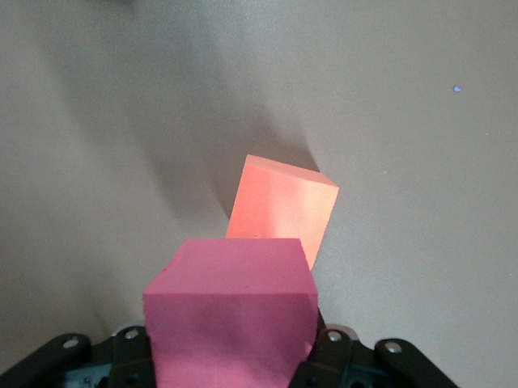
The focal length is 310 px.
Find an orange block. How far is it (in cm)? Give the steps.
Pixel: (285, 201)
Edges: (237, 194), (326, 224)
Span in pixels = √((326 - 237)² + (224 - 194)²) = 94 px
Physical span ≈ 6.0 cm
Depth = focal length × physical span / span in pixels = 310 × 6.0 / 94 = 19.8 cm
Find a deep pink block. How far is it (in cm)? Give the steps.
Pixel: (231, 310)
Edges: (145, 313), (317, 313)
Span in pixels = 317 - 145 = 172 px
Physical span ≈ 6.0 cm
Depth = focal length × physical span / span in pixels = 310 × 6.0 / 172 = 10.8 cm
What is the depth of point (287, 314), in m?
0.109
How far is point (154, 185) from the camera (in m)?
0.253
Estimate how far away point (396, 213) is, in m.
0.266
